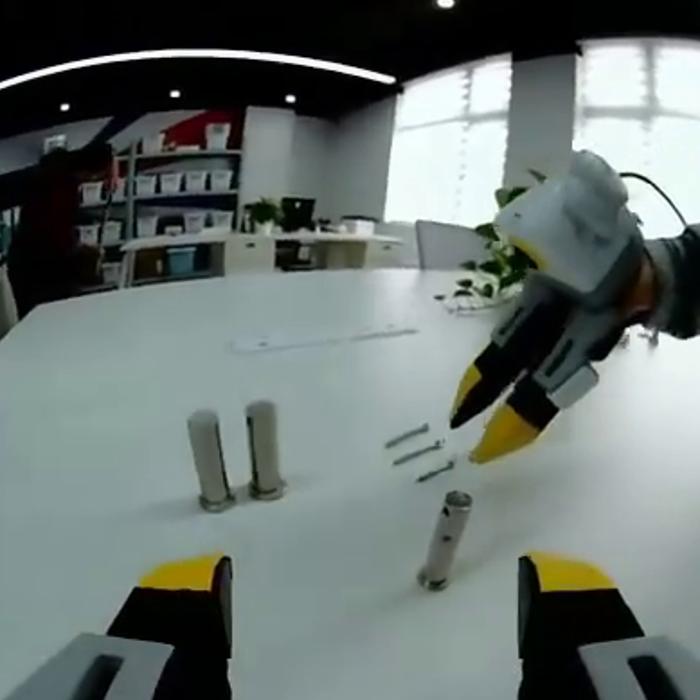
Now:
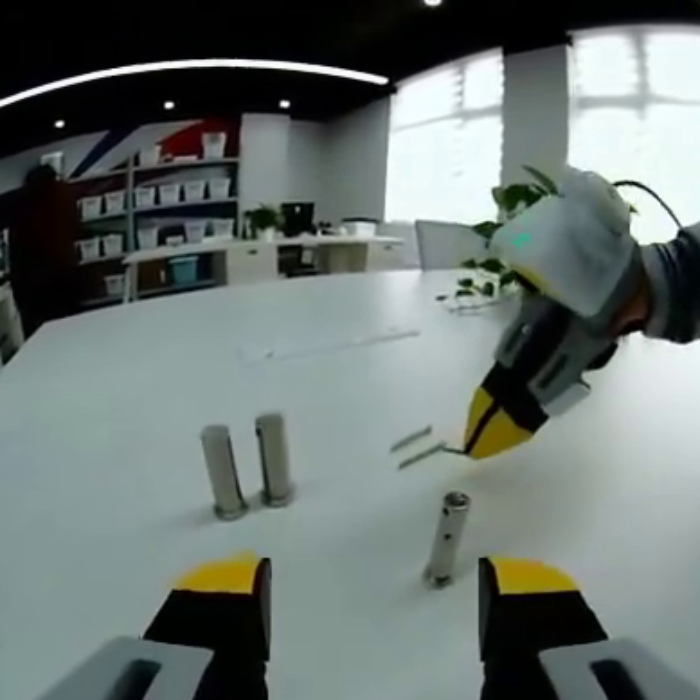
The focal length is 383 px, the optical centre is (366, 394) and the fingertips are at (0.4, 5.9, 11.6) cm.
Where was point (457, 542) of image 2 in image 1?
[456, 544]
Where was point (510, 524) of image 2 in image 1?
[512, 527]
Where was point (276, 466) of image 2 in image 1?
[265, 458]
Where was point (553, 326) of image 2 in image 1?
[555, 311]
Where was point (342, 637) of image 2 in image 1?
[329, 638]
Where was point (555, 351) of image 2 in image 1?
[559, 339]
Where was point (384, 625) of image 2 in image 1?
[373, 627]
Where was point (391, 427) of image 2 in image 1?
[386, 423]
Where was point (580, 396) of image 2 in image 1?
[588, 384]
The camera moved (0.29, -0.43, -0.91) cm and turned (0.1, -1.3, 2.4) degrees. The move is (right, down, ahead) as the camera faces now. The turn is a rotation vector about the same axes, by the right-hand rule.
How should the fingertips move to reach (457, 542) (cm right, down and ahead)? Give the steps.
Same point in image 1: (456, 544)
Lens distortion: too large to triangulate
Estimated depth ~ 18.5 cm
Right of the camera ~ 4.7 cm
Down from the camera ~ 7.7 cm
From the fingertips = (right, down, depth) - fingertips = (4.7, 7.7, 18.5) - (0.4, 5.9, 11.6) = (4.3, 1.8, 6.9) cm
Between the fingers? no
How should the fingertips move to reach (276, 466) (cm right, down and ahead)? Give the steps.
Same point in image 1: (265, 458)
Lens distortion: small
With the camera's turn undone = (265, 458) rotated by (-0.1, 1.3, -2.4) degrees = (277, 462)
Parallax in y = 462 - 466 = -4 px, too small to triangulate
Estimated depth ~ 24.7 cm
Right of the camera ~ -6.0 cm
Down from the camera ~ 4.8 cm
From the fingertips = (right, down, depth) - fingertips = (-6.0, 4.8, 24.7) - (0.4, 5.9, 11.6) = (-6.4, -1.1, 13.1) cm
Between the fingers? no
